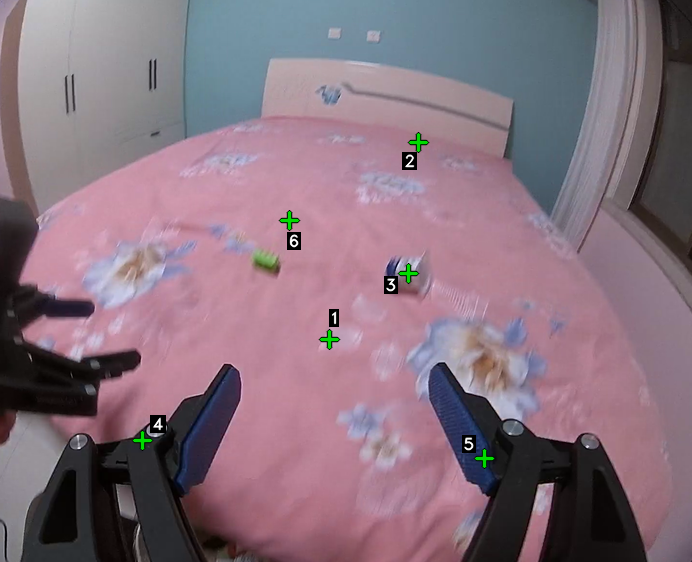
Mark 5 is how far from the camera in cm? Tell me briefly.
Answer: The camera sees mark 5 at a depth of 6.4 centimetres.
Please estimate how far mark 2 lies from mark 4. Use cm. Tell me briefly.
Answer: The straight-line distance between mark 2 and mark 4 is 181.5 centimetres.
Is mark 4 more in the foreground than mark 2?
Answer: Yep
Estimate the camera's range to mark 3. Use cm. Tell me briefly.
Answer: Seen from the camera, mark 3 lies at a depth of 45.5 centimetres.
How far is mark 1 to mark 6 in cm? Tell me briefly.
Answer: As the crow flies, mark 1 to mark 6 is 34.0 centimetres.
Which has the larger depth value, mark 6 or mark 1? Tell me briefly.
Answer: For mark 6 versus mark 1, the deeper object is mark 6.
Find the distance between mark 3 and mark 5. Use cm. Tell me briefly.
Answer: distance from mark 3 to mark 5 is roughly 40.1 centimetres
